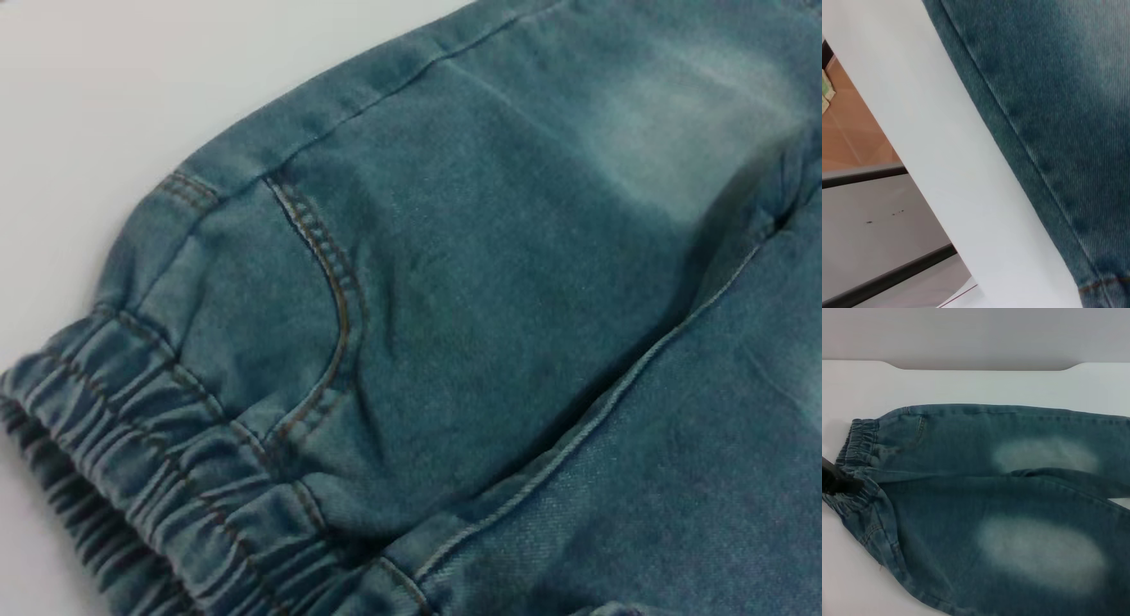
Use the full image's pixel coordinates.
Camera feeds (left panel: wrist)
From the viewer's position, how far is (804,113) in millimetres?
426

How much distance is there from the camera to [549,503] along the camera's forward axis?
0.861 ft

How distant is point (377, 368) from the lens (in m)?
0.278

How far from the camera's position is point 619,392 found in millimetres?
297

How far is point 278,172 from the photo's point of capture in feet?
1.010

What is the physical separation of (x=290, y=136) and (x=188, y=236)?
6.7 centimetres

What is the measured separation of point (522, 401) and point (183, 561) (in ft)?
0.429

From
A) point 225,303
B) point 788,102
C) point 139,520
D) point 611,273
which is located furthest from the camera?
point 788,102

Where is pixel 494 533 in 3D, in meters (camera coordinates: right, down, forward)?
(0.029, 0.071, 0.251)

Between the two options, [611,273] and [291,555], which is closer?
[291,555]

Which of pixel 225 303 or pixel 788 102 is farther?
pixel 788 102

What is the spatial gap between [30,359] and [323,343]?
0.093 meters

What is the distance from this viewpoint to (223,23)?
343 mm

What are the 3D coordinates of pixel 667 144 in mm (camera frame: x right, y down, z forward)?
(129, -82, 385)

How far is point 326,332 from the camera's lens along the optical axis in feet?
0.917

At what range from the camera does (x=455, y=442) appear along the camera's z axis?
272 millimetres

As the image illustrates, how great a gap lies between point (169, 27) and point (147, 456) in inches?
7.54
